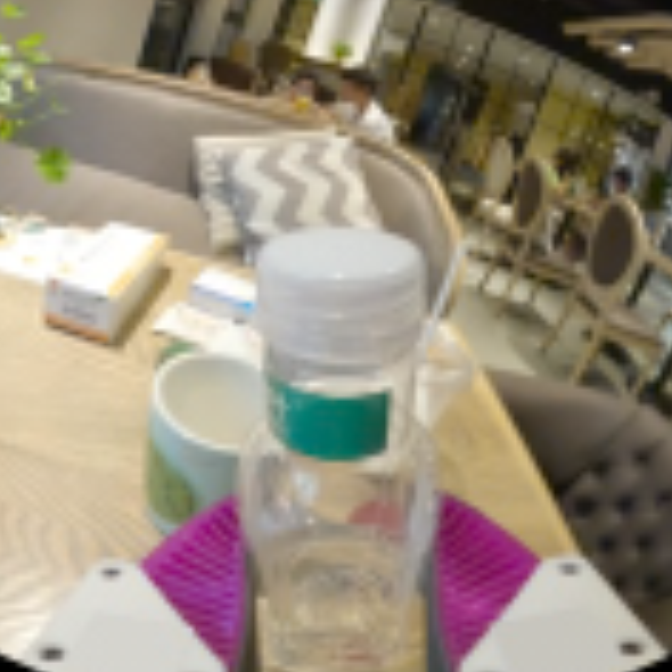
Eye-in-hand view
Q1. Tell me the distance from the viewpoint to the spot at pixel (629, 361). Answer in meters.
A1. 3.024m

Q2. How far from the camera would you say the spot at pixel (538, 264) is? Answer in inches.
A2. 105.9in

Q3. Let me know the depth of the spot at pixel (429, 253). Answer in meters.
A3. 1.226m

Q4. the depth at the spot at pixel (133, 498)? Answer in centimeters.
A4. 29.4cm

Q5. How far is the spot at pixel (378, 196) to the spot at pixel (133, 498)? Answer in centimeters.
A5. 127.0cm

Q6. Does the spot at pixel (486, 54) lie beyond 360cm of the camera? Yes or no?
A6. yes

